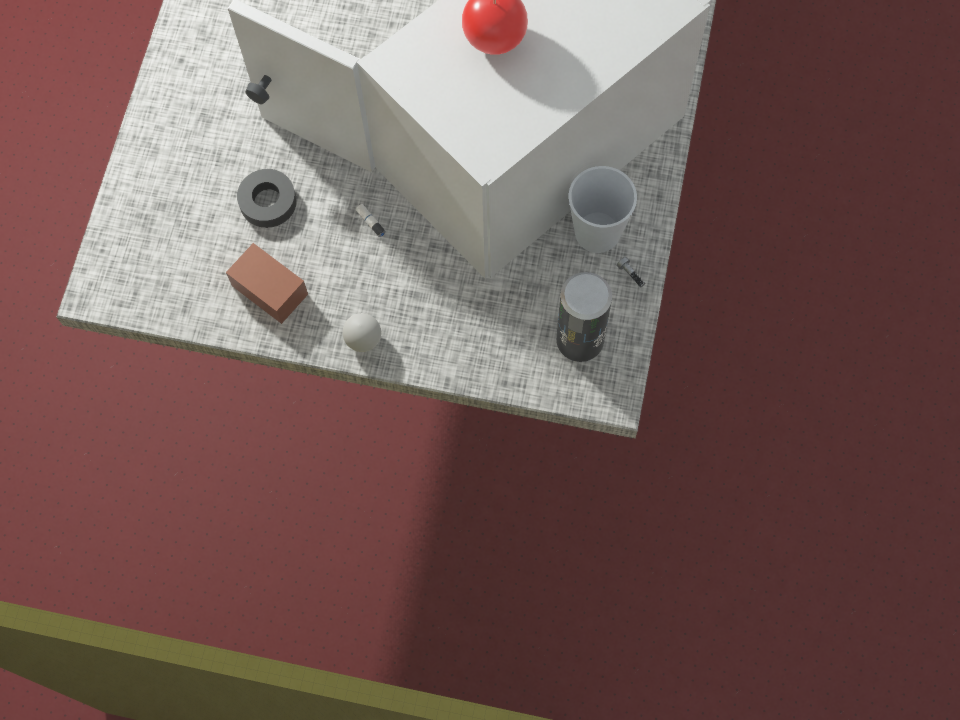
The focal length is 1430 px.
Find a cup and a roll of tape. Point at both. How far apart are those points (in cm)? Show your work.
Cup: at (601, 206), depth ≈ 162.7 cm
Roll of tape: at (259, 185), depth ≈ 164.5 cm
Offset across the image ≈ 39.4 cm
Depth offset = 164.5 − 162.7 = 1.8 cm
Total distance = √(offset across the image² + depth offset²) = √(39.4² + 1.8²) = 39.4 cm
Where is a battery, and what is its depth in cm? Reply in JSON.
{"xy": [370, 220], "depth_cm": 163.2}
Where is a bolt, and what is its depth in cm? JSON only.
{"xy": [630, 271], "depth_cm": 160.4}
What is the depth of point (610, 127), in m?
1.530
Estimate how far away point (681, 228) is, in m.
2.372
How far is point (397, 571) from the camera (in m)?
2.180
